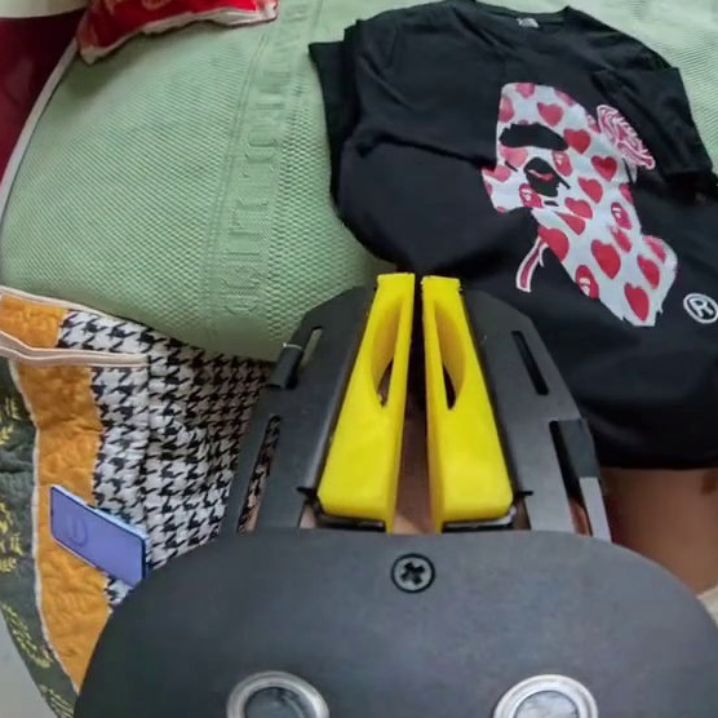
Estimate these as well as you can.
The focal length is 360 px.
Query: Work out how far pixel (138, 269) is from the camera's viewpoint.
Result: Roughly 36 centimetres.
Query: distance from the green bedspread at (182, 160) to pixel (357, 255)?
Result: Roughly 24 centimetres.
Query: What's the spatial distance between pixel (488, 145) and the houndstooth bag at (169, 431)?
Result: Roughly 48 centimetres.
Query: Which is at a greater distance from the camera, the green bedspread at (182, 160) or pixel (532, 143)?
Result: The green bedspread at (182, 160).
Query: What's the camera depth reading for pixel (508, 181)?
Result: Roughly 31 centimetres.
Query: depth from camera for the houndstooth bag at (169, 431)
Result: Roughly 41 centimetres.
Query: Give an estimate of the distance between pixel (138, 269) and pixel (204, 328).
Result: Roughly 10 centimetres.
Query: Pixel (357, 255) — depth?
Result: Roughly 35 centimetres.
